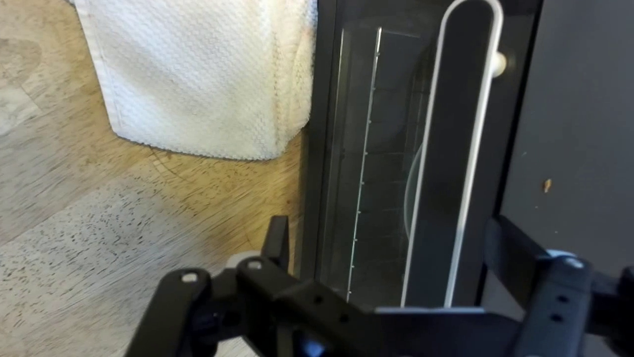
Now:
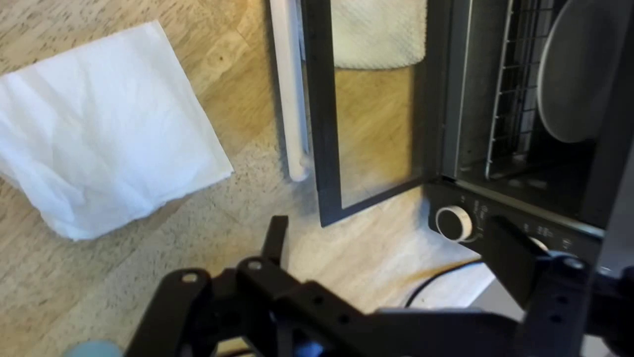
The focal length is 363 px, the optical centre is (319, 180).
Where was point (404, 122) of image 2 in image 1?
[267, 222]
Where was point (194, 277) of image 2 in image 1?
on the gripper
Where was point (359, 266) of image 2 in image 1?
out of view
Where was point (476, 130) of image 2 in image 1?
[342, 245]
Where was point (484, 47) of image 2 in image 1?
[348, 152]
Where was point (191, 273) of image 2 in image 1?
on the gripper
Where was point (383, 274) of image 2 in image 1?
out of view
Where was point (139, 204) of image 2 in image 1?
out of view
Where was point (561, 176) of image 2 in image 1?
hidden
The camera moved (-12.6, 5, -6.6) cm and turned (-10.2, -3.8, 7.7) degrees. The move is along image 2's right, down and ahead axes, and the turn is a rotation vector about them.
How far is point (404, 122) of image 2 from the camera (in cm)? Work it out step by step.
Same point in image 1: (267, 222)
Lens distortion: small
With the camera's turn undone = (267, 222) rotated by (10.2, 3.8, -7.7) degrees = (293, 162)
Shift in x = 293 - 404 = -111 px
Pixels from centre = 293 - 319 = -26 px
Depth = (focal length * move right - pixels from centre * move ahead) / shift = (363 * (-12.6) - (-26) * (-6.6)) / (-111) = (-4573.8 - 171.6) / (-111) = -4745.4 / (-111) = 42.8 cm
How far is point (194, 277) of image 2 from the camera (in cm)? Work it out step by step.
Same point in image 1: it moves with the camera, so can't triangulate
Depth by eye: about 10.6 cm
